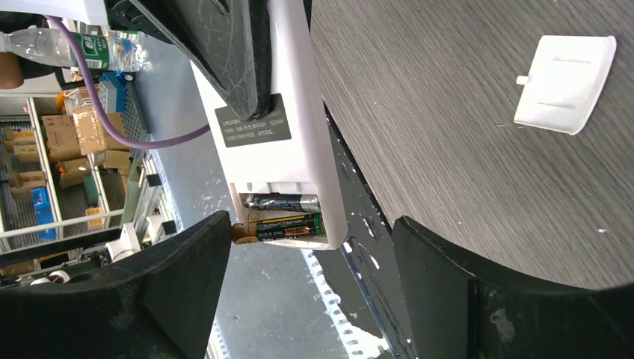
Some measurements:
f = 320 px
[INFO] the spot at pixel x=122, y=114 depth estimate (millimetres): 783
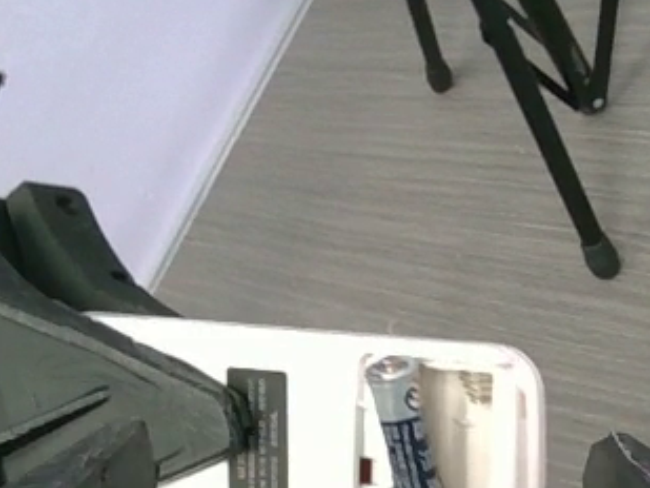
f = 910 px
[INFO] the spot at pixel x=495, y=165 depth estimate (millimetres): 615
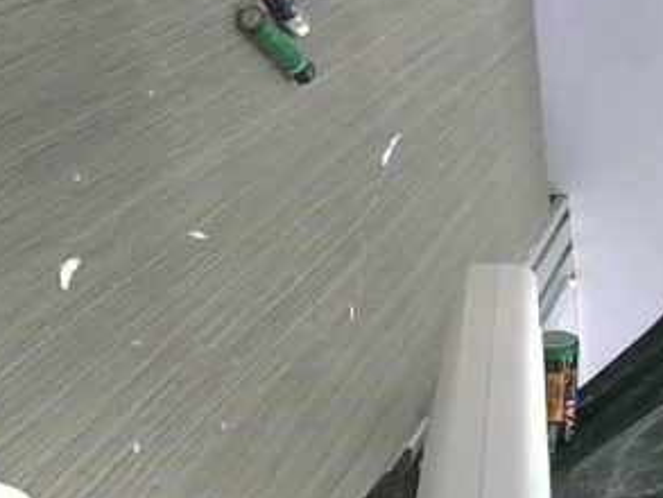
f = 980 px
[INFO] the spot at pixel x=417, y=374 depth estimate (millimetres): 535
